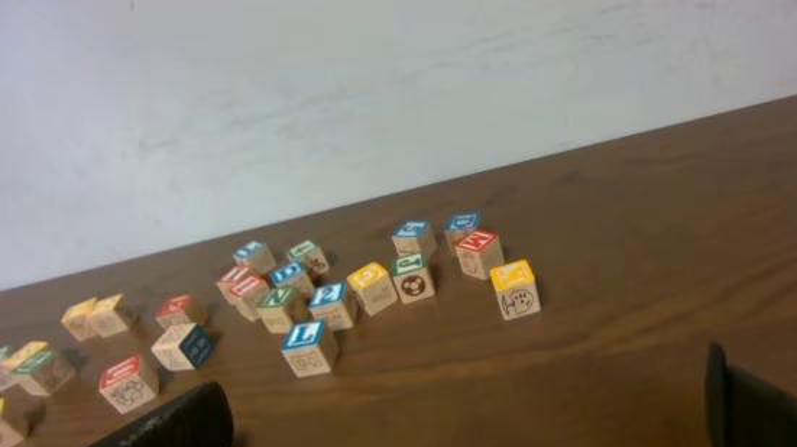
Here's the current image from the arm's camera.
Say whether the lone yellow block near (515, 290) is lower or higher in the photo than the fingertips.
higher
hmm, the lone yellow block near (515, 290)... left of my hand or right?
right
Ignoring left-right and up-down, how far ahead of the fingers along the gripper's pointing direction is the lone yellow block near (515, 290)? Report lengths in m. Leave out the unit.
0.237
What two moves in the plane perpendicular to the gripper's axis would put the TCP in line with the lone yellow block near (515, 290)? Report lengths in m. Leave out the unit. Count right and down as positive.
0.042, 0.106
